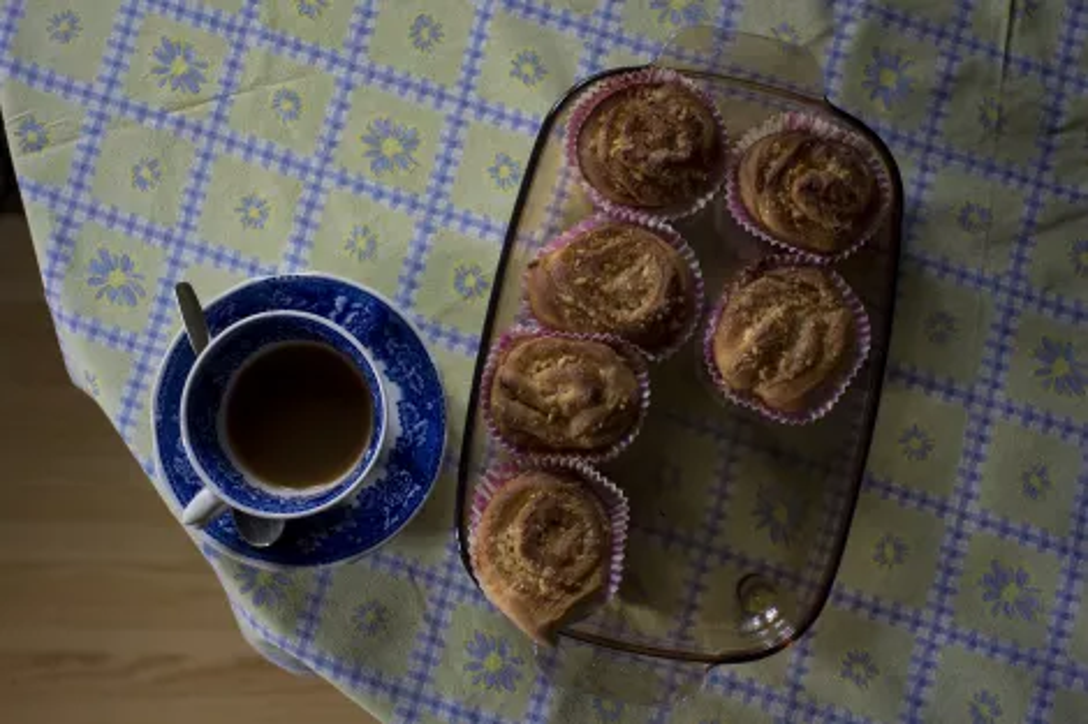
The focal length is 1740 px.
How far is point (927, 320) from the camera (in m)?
0.92
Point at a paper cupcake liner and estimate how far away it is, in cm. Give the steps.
Location: (660, 234)
Edge pixels: (556, 237), (702, 308)
Size in pixels = sqrt((702 - 556)**2 + (308 - 237)**2) = 162 px
Real size ~ 8.4 cm
Depth = focal length * real size / size in pixels = 1740 * 8.4 / 162 = 90.2 cm
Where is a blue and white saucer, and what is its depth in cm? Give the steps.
Location: (397, 454)
Edge pixels: (290, 276), (353, 558)
Size in pixels = sqrt((353 - 290)**2 + (558 - 276)**2) = 289 px
Real size ~ 14.5 cm
Depth = focal length * real size / size in pixels = 1740 * 14.5 / 289 = 87.3 cm
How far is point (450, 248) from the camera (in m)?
0.91
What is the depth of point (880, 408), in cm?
91.8
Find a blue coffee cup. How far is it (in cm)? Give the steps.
Location: (214, 424)
Edge pixels: (200, 526), (315, 315)
Size in pixels = sqrt((315 - 200)**2 + (526 - 315)**2) = 240 px
Real size ~ 11.7 cm
Depth = focal length * real size / size in pixels = 1740 * 11.7 / 240 = 84.8 cm
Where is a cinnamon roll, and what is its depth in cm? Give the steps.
Location: (542, 551)
Edge pixels: (542, 641), (545, 473)
Size in pixels = sqrt((545 - 542)**2 + (641 - 473)**2) = 168 px
Real size ~ 8.4 cm
Depth = focal length * real size / size in pixels = 1740 * 8.4 / 168 = 87.0 cm
